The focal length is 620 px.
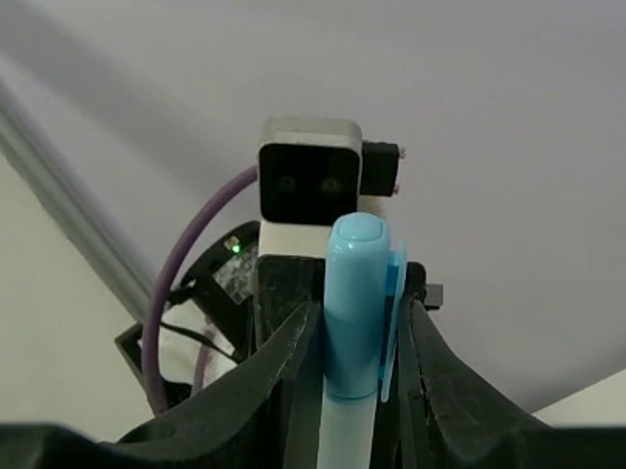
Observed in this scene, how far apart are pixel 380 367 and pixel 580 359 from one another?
2.095 ft

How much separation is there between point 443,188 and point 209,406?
619 mm

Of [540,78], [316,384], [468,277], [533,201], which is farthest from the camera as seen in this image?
[468,277]

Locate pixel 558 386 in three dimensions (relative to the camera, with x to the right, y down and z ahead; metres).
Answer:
(0.297, 0.184, 0.711)

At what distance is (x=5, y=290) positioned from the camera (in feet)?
2.384

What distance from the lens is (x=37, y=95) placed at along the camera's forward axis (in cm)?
73.4

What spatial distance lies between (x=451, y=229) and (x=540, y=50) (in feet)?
0.710

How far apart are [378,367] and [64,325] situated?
0.658m

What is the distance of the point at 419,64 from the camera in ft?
2.089

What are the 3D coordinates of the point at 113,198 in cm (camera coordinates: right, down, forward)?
(-23.7, -4.3, 76.6)

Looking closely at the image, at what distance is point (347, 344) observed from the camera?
0.140 metres

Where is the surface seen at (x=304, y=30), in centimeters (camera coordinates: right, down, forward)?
(-0.8, -21.5, 64.9)

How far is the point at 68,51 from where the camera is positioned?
2.316 feet

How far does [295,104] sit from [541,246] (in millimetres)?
317

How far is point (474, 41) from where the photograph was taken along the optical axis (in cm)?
61.9

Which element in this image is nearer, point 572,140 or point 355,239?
point 355,239

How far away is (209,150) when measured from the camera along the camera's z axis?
2.349 ft

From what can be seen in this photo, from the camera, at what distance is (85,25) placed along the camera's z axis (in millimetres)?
690

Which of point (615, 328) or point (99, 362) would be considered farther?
point (99, 362)

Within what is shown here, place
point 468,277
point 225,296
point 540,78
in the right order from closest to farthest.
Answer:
1. point 225,296
2. point 540,78
3. point 468,277

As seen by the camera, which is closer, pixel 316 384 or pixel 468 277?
pixel 316 384

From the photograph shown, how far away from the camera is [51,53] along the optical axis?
71.0cm

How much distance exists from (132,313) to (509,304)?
427 mm
